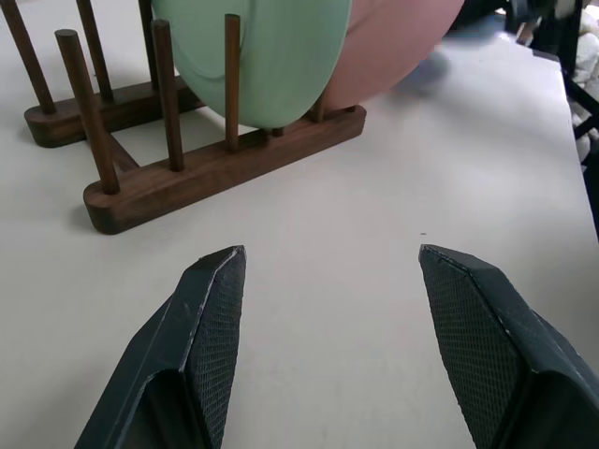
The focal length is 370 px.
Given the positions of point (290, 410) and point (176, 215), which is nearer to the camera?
point (290, 410)

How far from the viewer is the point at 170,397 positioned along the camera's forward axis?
2.38 inches

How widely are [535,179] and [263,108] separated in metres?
0.233

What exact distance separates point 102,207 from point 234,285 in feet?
0.417

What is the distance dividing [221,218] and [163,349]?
0.540 ft

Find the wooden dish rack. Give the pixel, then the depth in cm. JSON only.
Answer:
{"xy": [215, 168], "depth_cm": 22.2}

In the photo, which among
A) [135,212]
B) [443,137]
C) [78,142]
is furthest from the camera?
[443,137]

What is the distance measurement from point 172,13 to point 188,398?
233 millimetres

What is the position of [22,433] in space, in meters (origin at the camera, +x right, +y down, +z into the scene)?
(-0.099, 0.075, 0.131)

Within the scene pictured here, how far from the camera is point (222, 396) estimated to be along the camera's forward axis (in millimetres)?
75

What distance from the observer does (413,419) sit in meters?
0.149

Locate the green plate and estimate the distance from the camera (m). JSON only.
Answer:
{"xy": [256, 55], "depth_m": 0.194}

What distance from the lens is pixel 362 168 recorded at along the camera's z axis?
0.916 ft

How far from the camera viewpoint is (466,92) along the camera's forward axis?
0.406m

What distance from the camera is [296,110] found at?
0.220m

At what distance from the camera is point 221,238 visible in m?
0.212

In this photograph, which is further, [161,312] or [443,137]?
[443,137]

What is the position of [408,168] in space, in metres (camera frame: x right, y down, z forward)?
(0.084, -0.044, 0.286)

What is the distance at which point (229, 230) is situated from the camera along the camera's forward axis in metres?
0.217
